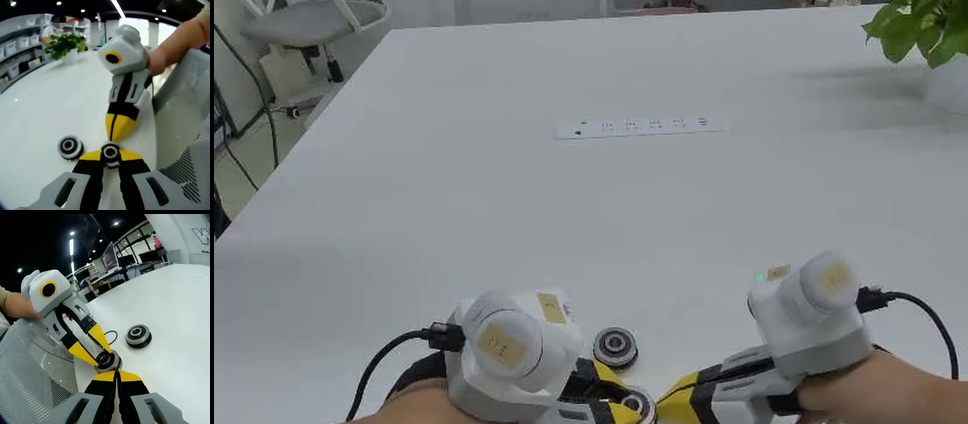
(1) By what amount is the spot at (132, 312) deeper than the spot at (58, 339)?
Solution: 11.1cm
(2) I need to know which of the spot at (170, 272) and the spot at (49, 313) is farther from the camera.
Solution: the spot at (170, 272)
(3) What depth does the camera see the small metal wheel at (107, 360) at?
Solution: 12.7cm
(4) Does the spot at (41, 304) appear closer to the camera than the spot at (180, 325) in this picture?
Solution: yes
